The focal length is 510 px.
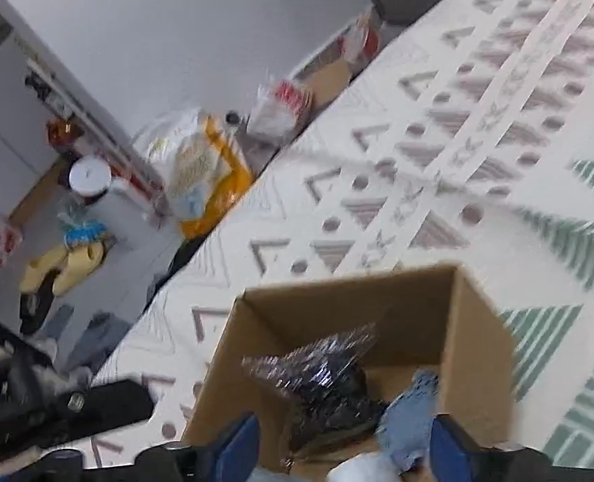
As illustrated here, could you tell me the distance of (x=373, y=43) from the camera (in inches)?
57.45

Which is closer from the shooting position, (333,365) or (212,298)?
(333,365)

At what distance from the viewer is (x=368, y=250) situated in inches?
15.80

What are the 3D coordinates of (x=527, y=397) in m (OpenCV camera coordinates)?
(0.130, 0.087, 0.261)

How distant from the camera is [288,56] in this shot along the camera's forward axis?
4.900 feet

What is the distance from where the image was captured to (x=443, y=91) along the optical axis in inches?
18.80

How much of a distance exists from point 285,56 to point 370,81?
101.4 cm

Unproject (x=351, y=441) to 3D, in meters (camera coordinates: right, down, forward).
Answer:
(0.033, 0.123, 0.299)

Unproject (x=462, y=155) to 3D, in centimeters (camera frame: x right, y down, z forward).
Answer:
(13.9, -7.5, 42.0)

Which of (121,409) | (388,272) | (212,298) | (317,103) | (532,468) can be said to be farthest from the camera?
(317,103)

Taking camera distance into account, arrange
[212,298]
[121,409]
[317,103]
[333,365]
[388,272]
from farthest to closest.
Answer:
[317,103]
[212,298]
[333,365]
[388,272]
[121,409]

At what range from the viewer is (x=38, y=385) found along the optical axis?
12.9 centimetres

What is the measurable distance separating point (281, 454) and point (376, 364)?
87mm

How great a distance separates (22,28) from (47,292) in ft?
2.902

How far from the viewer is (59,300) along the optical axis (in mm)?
1574

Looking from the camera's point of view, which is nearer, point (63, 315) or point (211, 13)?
point (211, 13)

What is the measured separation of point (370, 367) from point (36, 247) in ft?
6.558

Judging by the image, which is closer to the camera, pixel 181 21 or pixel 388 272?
pixel 388 272

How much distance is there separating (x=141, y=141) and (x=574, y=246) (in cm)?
114.2

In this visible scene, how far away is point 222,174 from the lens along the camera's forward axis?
1283 millimetres

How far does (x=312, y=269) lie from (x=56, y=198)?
6.839 feet

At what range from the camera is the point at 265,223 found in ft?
1.617

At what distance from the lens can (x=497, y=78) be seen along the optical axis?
44.7 centimetres
